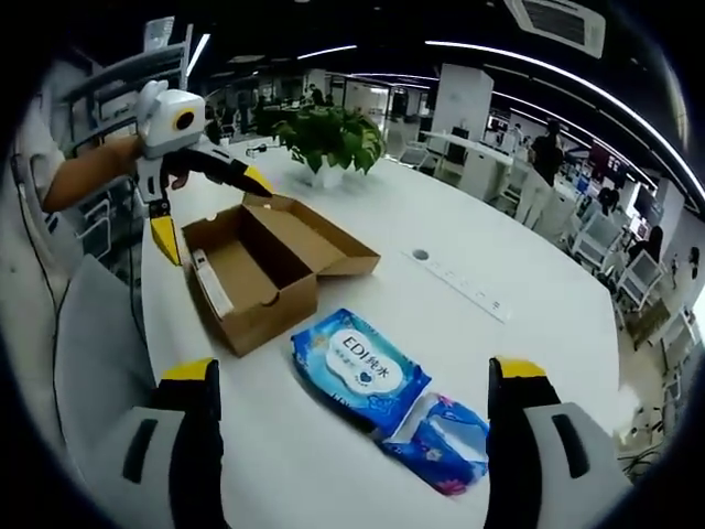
What is the distance between the camera and the point at (524, 339)? Round it. Spell it out. -> Thirty-five centimetres.
how much deeper in the frame is the white bench at pixel (496, 243) than the shoe box at pixel (264, 276)
Round it. Spell it out. -> Nineteen centimetres.
Which is more close to camera, the blue floral tissue pack at pixel (449, 439) or the blue wipes pack at pixel (360, 367)? -> The blue floral tissue pack.
Quick one: depth of the point at (272, 115)? Round it. Spell it out. -> Two hundred seventy-three centimetres.
